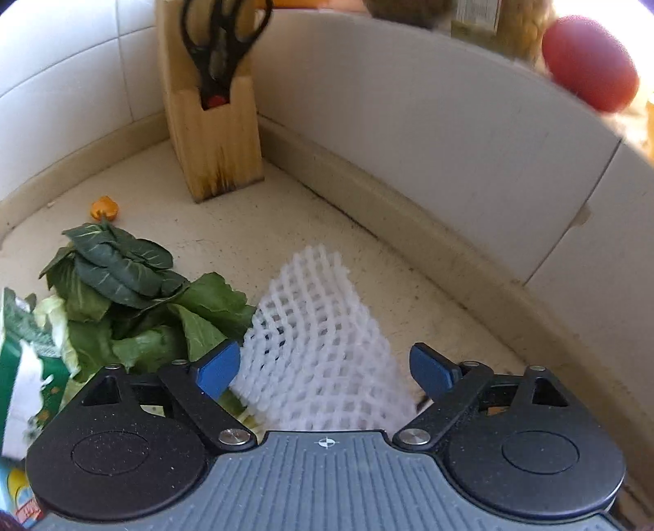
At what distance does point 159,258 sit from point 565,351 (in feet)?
1.005

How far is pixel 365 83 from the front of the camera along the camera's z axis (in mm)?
202

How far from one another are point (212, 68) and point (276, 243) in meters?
0.159

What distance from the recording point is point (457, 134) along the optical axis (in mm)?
174

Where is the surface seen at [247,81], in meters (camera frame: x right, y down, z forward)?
(-0.068, -0.174, 0.225)

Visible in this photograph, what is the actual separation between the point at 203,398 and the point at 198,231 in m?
0.211

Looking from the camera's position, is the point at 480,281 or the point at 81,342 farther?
the point at 480,281

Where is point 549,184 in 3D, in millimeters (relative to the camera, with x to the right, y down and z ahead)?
(136, -57, 142)

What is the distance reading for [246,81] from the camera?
0.735 ft

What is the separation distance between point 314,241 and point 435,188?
10.7 centimetres

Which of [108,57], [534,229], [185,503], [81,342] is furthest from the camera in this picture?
[108,57]

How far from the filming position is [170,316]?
0.164m

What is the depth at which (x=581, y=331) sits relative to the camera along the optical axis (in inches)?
6.25

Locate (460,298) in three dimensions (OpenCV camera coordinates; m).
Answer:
(0.107, 0.016, 0.225)

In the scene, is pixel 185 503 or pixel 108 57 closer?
pixel 185 503

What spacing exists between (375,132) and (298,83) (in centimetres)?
9.8

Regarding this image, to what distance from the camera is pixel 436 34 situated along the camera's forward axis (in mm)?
150

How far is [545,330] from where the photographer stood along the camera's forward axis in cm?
17.7

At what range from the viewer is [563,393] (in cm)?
6.5

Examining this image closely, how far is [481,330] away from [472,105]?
163 mm

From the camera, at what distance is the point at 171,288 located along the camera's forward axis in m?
0.179

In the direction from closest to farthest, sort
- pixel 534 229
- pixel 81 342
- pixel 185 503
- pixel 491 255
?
pixel 185 503 → pixel 81 342 → pixel 534 229 → pixel 491 255
